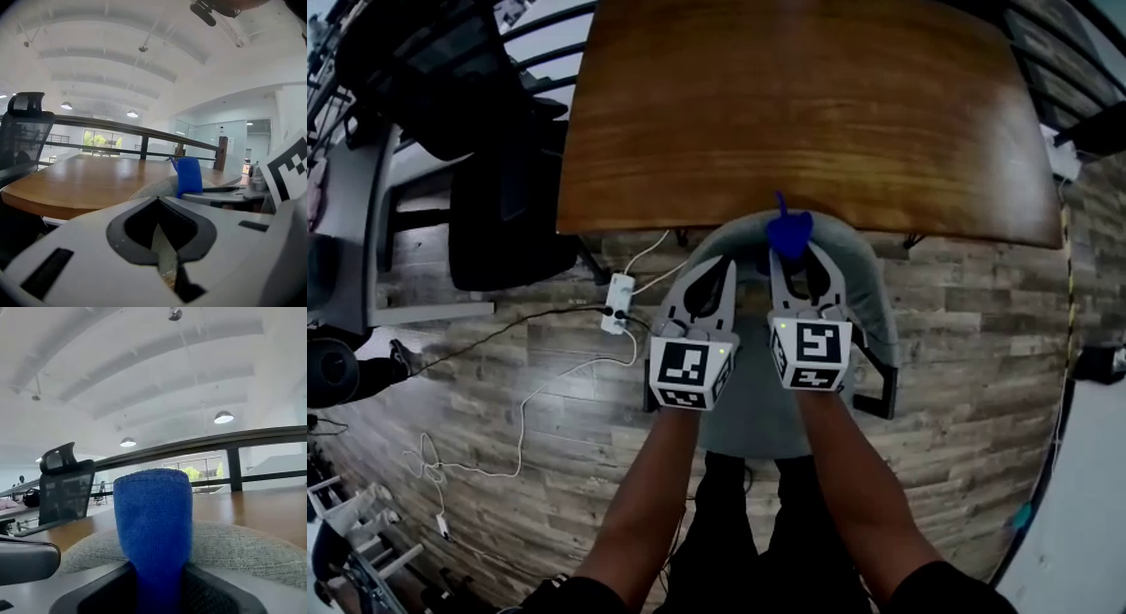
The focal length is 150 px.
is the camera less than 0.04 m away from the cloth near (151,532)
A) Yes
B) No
B)

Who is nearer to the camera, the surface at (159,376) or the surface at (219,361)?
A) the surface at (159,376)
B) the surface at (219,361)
B)

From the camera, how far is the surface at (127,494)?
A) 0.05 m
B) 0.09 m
B)

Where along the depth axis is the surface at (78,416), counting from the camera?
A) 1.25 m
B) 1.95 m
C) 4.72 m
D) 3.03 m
C)

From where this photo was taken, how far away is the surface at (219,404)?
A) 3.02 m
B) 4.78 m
B)

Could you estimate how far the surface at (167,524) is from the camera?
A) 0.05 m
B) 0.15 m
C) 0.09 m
C)

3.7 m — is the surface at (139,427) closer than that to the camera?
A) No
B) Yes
A)

